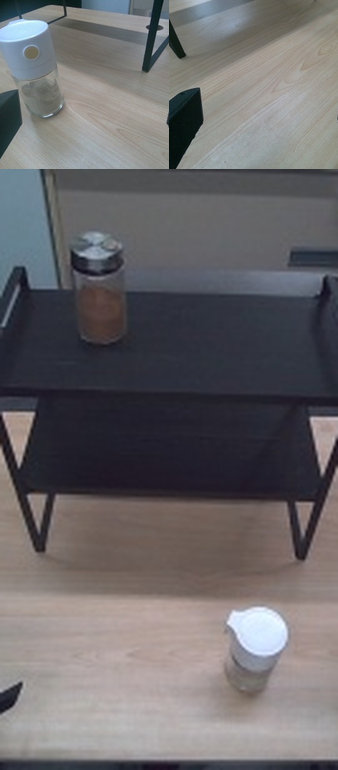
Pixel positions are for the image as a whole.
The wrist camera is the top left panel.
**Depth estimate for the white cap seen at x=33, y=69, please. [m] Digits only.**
0.201

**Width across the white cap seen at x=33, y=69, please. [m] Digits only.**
0.064

